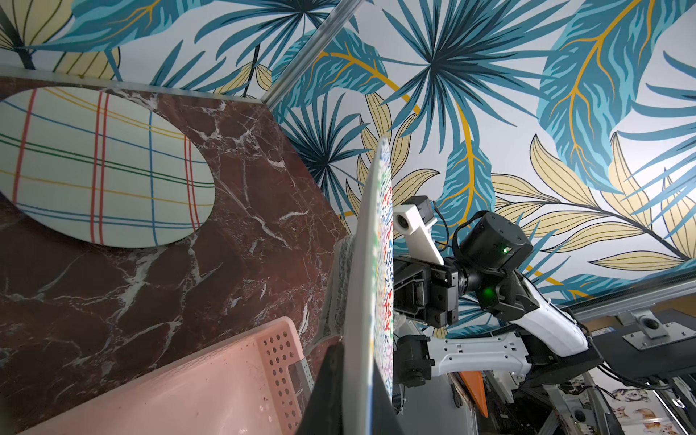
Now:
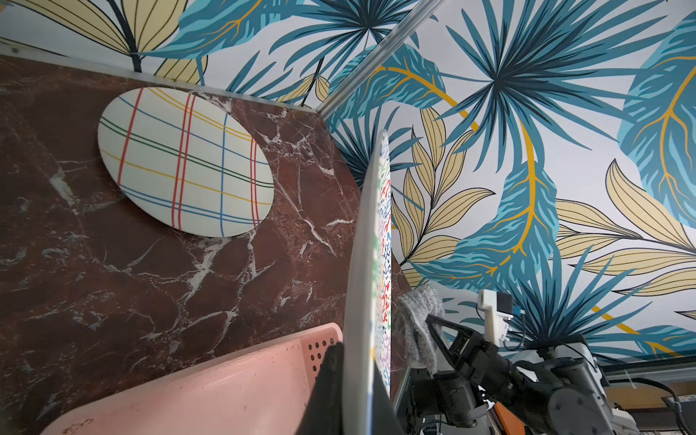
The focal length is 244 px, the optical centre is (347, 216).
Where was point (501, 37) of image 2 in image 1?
[434, 21]
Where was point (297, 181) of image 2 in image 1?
[243, 177]
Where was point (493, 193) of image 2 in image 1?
[437, 172]
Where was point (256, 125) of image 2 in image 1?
[189, 121]
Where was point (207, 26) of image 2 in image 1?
[111, 14]
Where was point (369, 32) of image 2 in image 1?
[305, 16]
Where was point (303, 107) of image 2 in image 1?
[246, 97]
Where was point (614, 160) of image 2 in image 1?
[536, 135]
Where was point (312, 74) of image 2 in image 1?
[249, 62]
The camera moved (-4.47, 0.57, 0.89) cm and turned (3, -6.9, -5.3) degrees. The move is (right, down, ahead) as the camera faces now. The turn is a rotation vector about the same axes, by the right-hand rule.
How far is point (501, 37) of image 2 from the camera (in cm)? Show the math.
In image 1: (434, 21)
Lens distortion: small, but non-square pixels can throw off triangulation
Estimated depth ≈ 59.3 cm
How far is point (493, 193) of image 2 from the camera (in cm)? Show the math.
In image 1: (437, 172)
Lens distortion: small
With the camera's turn undone = (437, 172) rotated by (-3, 6.9, 5.3) degrees = (475, 193)
Shift in x = 475 - 493 = -18 px
Pixels from centre = 475 - 347 = 128 px
Depth = (focal length × move right - pixels from centre × move ahead) / shift = (244 × (-4.47) - 128 × 0.89) / (-18) = (-1090.68 - 113.92) / (-18) = -1204.6 / (-18) = 66.9 cm
